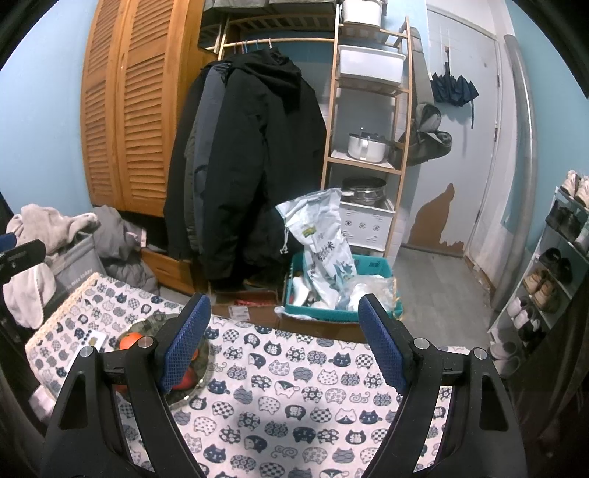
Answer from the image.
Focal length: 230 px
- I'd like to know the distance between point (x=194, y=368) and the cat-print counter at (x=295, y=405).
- I get 220 millimetres.
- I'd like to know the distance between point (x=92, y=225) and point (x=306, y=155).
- I get 910 millimetres.
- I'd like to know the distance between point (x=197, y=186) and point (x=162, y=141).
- I get 270 millimetres.
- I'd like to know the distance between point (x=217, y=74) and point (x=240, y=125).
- I get 228 millimetres.
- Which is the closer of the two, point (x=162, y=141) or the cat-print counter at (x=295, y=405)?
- Closer: the cat-print counter at (x=295, y=405)
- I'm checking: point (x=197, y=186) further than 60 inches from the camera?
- no
